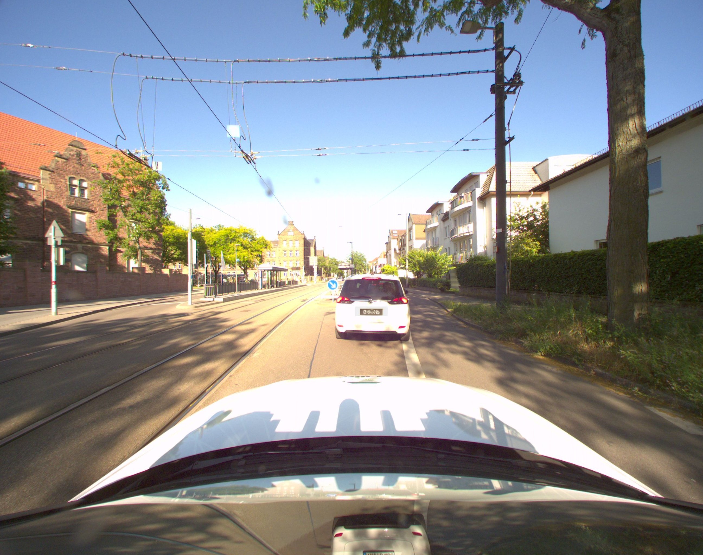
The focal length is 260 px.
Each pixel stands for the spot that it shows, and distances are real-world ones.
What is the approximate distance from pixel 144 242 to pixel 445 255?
36242 mm

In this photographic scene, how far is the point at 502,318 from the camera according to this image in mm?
7517

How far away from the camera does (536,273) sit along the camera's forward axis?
11189 millimetres

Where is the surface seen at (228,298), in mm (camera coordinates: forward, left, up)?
(18334, 8935, -1567)

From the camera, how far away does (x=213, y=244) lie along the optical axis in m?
54.0

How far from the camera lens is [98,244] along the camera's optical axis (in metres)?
32.0

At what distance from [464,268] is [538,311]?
41.5 ft

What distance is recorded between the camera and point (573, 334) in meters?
5.02

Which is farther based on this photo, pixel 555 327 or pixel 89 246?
pixel 89 246

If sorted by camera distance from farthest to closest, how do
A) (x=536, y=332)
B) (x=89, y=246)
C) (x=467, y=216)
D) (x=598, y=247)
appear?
(x=89, y=246), (x=467, y=216), (x=598, y=247), (x=536, y=332)

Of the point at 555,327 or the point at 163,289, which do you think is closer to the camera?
the point at 555,327

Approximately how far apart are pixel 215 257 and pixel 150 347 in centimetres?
5193

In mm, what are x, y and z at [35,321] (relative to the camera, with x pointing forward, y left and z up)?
(9763, 11927, -1674)

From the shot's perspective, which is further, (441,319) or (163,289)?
(163,289)

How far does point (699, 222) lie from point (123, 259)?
50.1 metres

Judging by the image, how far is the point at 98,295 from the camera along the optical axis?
20.1 metres

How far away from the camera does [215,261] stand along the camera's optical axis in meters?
50.7

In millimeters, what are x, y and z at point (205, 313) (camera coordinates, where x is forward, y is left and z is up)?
(12377, 7103, -1730)

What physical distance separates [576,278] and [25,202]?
154ft

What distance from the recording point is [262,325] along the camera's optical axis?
877 centimetres

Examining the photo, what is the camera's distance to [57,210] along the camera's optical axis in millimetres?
29125

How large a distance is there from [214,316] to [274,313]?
2.44 meters

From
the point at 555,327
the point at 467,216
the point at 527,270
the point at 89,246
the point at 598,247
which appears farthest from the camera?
the point at 89,246
